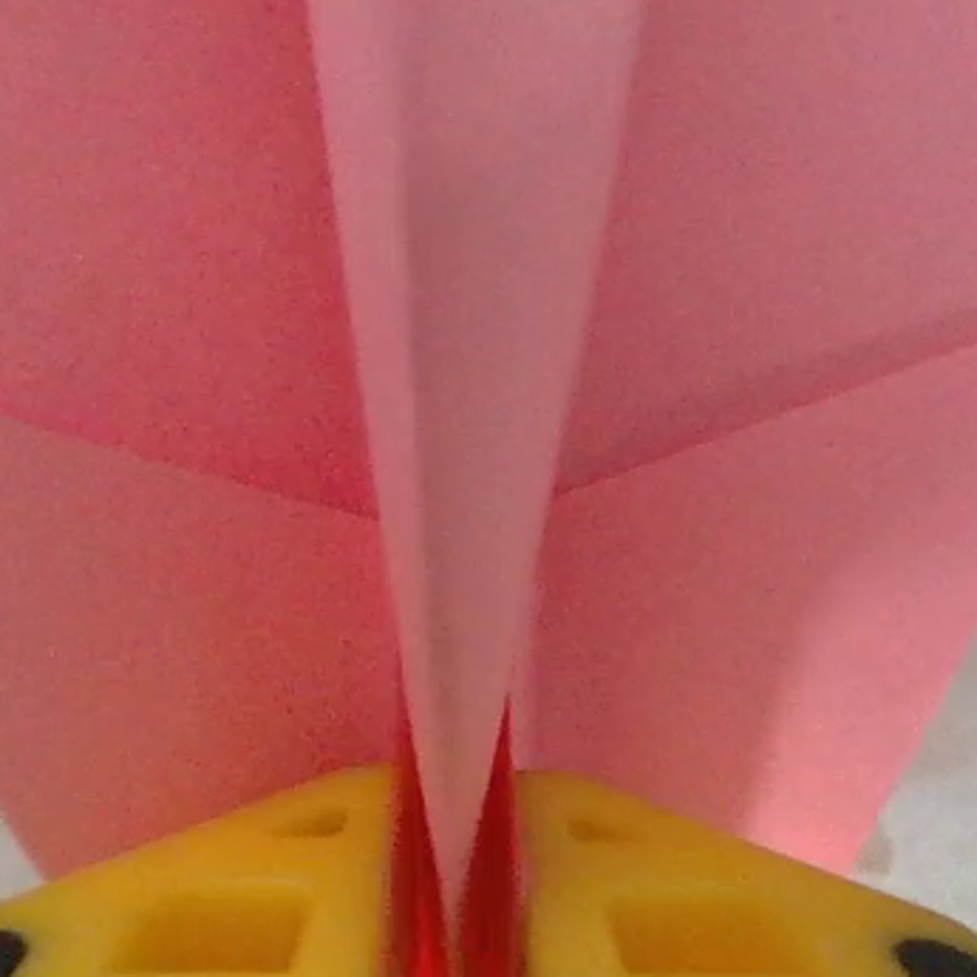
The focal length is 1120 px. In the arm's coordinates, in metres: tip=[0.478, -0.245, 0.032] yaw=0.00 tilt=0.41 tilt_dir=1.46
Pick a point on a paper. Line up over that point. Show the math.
Paper: at (737, 208)
Spot straight below the gripper: (461, 823)
Offset right in the picture ≈ 0.020 m
Offset up in the picture ≈ 0.050 m
Picture right, in the arm's axes = (cos(yaw), sin(yaw)) = (cos(0.00), sin(0.00)) = (1.000, 0.000)
Picture up, in the arm's axes = (-sin(yaw), cos(yaw)) = (0.000, 1.000)
Move = offset right × picture right + offset up × picture up = 0.020 × (1.000, 0.000) + 0.050 × (0.000, 1.000) = (0.020, 0.050) m
Target = tip + move = (0.478, -0.245) + (0.020, 0.050) = (0.498, -0.195) m
Distance to move = √(0.020² + 0.050²) = 0.054 m
Lined up already (within 0.02 m)? 0.054 ≥ 0.02, so no
